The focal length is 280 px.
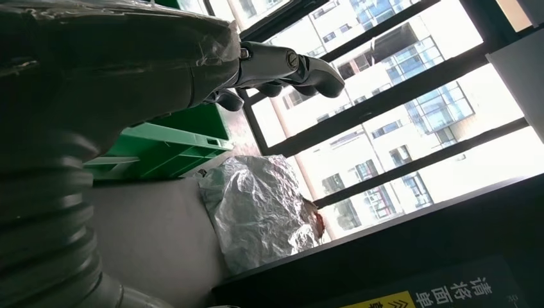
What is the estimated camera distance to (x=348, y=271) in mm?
288

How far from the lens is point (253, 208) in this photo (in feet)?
1.62

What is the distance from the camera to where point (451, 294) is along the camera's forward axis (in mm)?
250

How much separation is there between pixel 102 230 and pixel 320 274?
0.22 meters

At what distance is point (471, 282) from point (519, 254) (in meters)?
0.04

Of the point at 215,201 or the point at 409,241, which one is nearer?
the point at 409,241

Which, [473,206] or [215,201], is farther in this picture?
[215,201]

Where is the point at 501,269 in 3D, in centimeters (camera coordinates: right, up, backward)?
(19.8, -9.7, -23.6)

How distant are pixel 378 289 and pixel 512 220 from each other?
5.26 inches

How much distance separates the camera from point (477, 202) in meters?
0.25

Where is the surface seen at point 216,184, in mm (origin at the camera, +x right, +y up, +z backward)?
(-93, -46, -455)

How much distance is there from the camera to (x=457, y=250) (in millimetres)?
250

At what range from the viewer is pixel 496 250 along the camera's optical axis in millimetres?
239

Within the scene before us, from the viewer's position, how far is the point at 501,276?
0.24 metres

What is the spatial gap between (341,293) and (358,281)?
23mm

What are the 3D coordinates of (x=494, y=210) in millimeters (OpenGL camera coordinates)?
(195, -47, -241)

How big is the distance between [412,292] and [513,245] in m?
0.09

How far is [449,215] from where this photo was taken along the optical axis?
0.25 m

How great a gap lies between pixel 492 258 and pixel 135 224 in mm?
341

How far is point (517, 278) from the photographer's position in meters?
0.23
